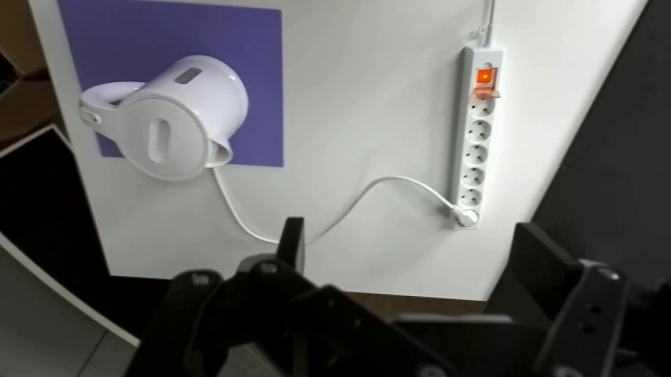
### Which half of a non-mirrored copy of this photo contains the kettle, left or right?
left

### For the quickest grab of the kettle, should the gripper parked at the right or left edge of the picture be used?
left

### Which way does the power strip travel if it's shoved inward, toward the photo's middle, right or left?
left

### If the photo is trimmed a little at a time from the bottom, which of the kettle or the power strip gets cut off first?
the kettle

